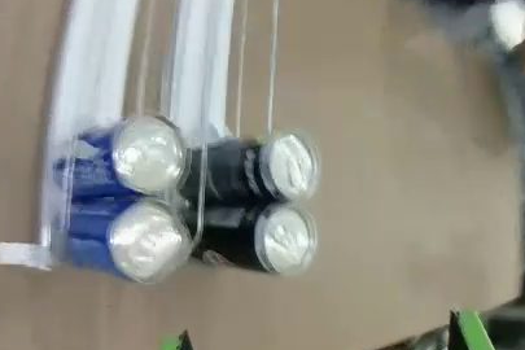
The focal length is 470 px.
Q: how long is the thing, the black can at (262,237)
A: 3.7 in
Q: Check whether the black can at (262,237) measures more than 3.7 in from side to side.
A: no
Q: What's the camera's distance to the black can at (262,237)?
A: 13.3 in
